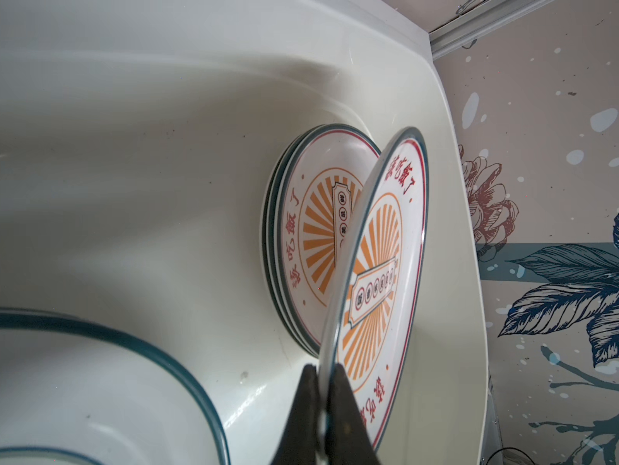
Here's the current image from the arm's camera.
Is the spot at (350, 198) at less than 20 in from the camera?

yes

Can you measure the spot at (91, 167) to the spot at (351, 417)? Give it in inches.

about 5.1 in

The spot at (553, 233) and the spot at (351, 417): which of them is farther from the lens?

the spot at (553, 233)

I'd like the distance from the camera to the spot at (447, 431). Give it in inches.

about 9.5 in

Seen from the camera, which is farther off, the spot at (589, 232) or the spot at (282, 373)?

the spot at (589, 232)

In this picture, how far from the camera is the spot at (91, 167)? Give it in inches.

about 4.4 in

